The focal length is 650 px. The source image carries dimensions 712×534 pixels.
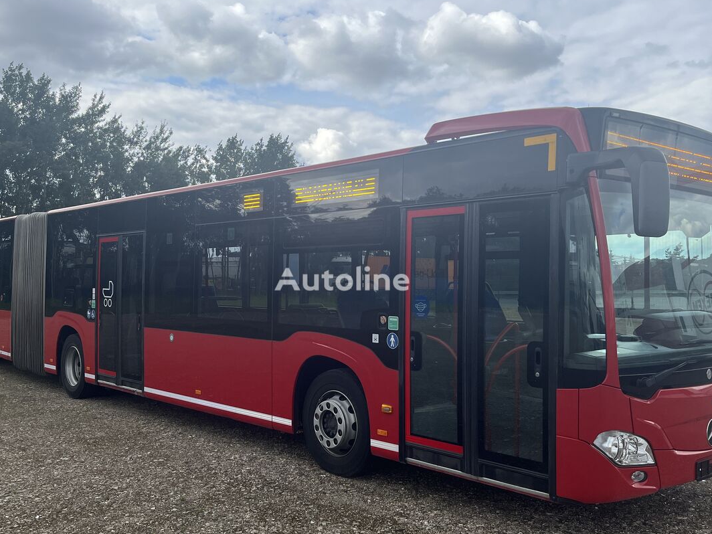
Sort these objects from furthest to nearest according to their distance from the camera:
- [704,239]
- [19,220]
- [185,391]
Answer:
[19,220] > [185,391] > [704,239]

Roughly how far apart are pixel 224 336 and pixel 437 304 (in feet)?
9.49

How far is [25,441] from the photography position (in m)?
7.08

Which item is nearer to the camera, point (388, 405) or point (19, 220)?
point (388, 405)

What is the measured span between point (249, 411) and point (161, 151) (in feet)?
153

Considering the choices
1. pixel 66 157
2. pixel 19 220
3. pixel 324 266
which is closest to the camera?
pixel 324 266

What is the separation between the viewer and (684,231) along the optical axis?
4.85 meters

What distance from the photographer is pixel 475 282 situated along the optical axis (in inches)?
193

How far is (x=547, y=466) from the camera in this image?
4439 millimetres

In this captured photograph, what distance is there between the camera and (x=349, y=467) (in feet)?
19.1

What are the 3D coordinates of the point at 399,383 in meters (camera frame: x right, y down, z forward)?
(0.36, 0.96, 5.38)

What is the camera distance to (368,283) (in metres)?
5.68

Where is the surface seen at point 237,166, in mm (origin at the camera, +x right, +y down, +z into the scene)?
(-10825, -9157, 59148)

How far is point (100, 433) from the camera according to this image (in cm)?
756

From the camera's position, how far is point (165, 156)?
49170 mm

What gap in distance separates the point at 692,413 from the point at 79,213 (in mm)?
8687

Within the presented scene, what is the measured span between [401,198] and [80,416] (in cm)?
563

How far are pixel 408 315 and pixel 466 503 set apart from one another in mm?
1603

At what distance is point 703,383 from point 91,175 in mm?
41302

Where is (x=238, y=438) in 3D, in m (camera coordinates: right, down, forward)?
(-1.35, 1.97, 7.39)

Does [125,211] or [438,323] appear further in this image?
[125,211]

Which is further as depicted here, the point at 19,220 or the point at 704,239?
the point at 19,220

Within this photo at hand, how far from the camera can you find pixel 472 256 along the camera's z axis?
4.95 m
